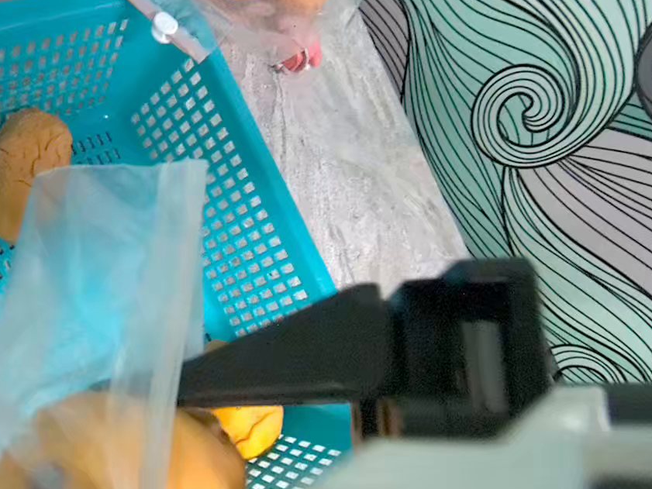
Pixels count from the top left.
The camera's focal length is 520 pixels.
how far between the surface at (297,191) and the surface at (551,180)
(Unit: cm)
31.9 centimeters
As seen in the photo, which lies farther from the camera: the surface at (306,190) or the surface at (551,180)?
the surface at (551,180)
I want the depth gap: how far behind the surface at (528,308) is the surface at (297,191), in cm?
43.7 centimeters
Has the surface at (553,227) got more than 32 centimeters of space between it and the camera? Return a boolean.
true
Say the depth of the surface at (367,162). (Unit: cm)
64.8 centimeters
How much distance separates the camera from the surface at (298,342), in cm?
12.2 centimeters
